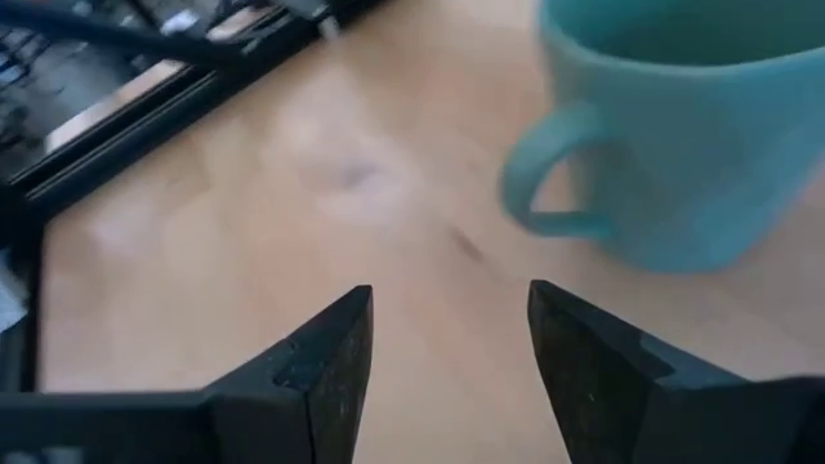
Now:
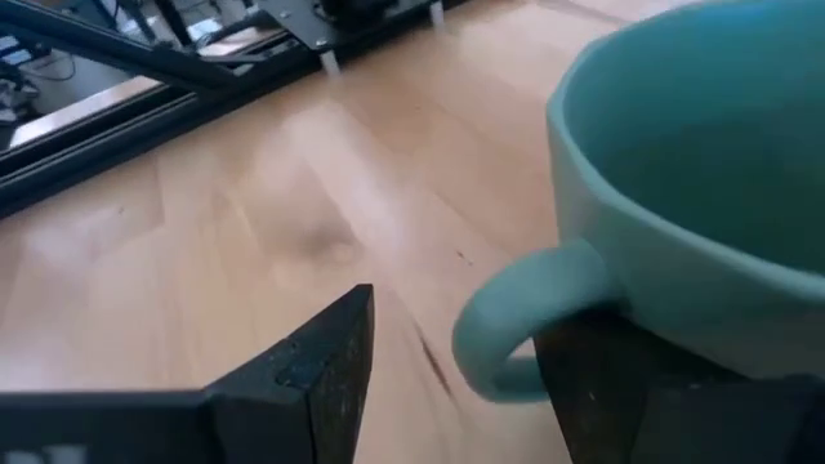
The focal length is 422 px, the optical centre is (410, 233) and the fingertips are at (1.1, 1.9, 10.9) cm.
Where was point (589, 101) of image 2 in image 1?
[573, 1]
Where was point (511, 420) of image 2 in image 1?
[549, 249]
